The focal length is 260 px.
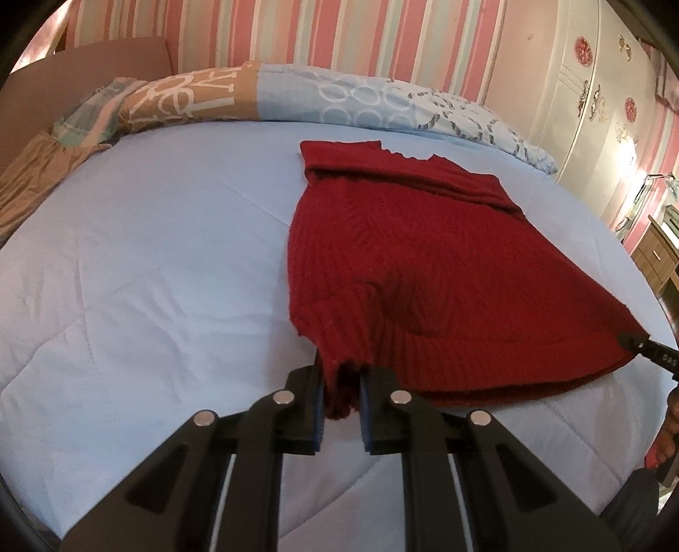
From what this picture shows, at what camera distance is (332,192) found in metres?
0.33

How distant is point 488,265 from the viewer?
0.26m

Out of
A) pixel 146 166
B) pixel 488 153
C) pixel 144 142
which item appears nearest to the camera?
pixel 146 166

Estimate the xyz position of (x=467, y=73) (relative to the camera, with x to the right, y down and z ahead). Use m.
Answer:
(0.884, -1.420, 1.227)

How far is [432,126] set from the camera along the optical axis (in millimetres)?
701

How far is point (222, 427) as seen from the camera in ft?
0.22

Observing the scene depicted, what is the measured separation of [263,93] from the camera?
61.3 centimetres

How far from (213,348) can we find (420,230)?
25.1cm

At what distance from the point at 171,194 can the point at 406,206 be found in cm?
35.1

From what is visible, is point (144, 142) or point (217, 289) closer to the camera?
point (217, 289)

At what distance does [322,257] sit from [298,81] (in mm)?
734

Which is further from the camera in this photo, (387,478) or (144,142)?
(144,142)

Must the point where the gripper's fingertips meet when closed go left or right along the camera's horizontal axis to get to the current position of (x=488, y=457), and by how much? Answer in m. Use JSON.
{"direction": "right", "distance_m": 0.040}

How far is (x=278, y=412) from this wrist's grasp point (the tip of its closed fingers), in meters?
0.06

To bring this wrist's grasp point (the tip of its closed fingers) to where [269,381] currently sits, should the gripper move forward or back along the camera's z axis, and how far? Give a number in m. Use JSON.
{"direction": "forward", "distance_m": 0.033}

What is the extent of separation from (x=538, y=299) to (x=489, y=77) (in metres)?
1.94

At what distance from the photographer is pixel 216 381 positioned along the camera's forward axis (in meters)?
0.16

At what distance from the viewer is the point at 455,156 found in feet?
2.06

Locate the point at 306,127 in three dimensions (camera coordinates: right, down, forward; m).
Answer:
(-0.093, -0.423, 0.640)

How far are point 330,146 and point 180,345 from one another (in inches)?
16.76

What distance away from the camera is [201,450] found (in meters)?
0.05

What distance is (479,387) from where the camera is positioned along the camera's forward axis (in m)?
0.14

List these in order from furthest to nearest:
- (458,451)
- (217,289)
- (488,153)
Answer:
(488,153)
(217,289)
(458,451)

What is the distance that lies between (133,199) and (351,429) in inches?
17.13

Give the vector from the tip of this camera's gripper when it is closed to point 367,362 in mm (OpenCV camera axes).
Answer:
(12, -1, -29)

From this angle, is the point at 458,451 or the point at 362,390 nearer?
the point at 458,451

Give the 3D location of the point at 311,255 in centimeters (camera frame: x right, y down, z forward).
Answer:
(-2.3, -1.9, 21.3)
